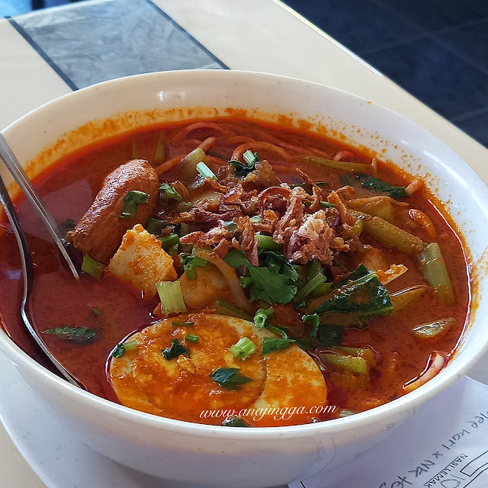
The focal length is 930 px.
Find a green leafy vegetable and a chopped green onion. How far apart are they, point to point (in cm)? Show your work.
Green leafy vegetable: pixel (358, 296), depth ≈ 36.7 cm
Chopped green onion: pixel (437, 272), depth ≈ 39.1 cm
Gap across the image ≈ 3.7 cm
Depth gap = 39.1 - 36.7 = 2.4 cm
Distance = sqrt(gap across the image^2 + depth gap^2) = sqrt(3.7^2 + 2.4^2) = 4.4 cm
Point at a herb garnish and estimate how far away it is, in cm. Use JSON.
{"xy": [73, 334], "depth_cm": 35.2}
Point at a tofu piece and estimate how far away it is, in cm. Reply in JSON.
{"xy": [142, 261], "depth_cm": 36.7}
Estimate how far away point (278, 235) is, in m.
0.37
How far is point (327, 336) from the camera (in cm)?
36.0
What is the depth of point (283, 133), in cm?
46.9
